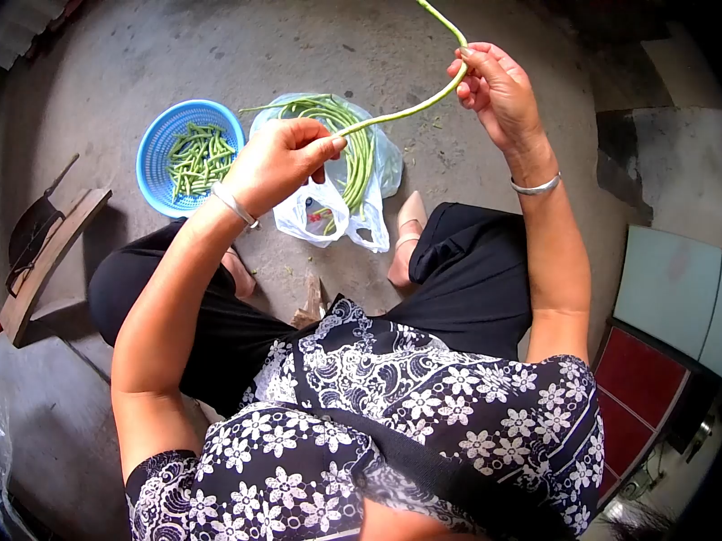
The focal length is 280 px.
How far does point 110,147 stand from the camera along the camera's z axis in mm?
475

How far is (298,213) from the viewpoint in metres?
0.470

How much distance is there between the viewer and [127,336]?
0.555 ft

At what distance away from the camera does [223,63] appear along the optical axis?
50.2cm

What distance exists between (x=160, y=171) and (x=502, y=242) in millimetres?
739

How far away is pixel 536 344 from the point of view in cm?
26.5

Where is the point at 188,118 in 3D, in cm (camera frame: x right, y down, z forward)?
(-40.5, -36.8, 49.4)

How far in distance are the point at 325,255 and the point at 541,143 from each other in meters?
0.571

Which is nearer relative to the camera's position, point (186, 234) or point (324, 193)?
point (186, 234)

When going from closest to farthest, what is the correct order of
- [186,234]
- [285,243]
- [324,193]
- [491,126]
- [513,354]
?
[186,234]
[491,126]
[513,354]
[324,193]
[285,243]

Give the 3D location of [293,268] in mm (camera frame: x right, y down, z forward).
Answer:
(-169, -6, 683)

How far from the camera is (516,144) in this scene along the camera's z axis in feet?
0.704

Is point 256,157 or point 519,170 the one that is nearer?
point 256,157

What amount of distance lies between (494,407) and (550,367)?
85 mm

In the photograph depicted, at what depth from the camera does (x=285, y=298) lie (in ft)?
2.280

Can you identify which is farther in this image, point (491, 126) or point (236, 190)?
point (491, 126)

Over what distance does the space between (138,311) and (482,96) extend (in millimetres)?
382

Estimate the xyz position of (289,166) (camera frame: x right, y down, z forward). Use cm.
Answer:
(-5.3, -7.8, 19.4)

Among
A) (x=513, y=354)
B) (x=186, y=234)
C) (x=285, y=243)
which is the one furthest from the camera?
(x=285, y=243)

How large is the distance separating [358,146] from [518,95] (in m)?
0.455

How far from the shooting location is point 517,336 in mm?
352

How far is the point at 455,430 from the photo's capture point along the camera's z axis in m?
0.170

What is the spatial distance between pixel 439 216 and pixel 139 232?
765 millimetres
